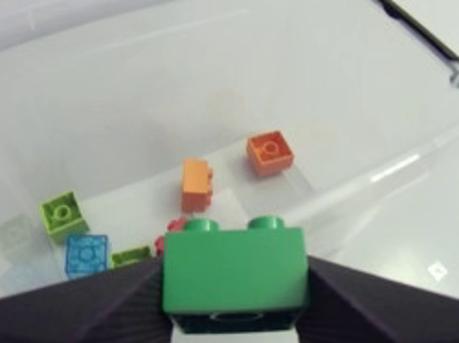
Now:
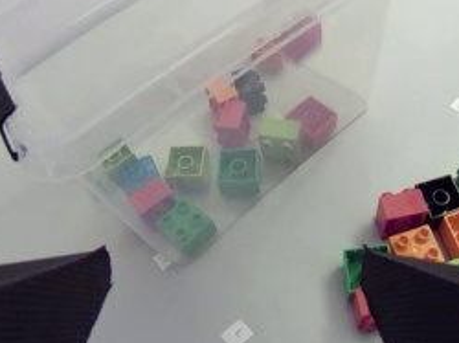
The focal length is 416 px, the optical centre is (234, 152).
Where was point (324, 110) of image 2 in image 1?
hidden
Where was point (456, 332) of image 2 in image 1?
on the gripper
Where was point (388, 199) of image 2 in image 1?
out of view
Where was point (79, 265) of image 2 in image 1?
on the gripper
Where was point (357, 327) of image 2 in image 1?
out of view
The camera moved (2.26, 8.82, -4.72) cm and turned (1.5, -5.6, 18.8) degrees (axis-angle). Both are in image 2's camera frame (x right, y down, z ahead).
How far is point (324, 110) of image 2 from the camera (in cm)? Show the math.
In image 1: hidden, so can't triangulate
Estimated depth: about 30.7 cm
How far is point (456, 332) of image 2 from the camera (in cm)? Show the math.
In image 1: it moves with the camera, so can't triangulate
Estimated depth: about 5.1 cm
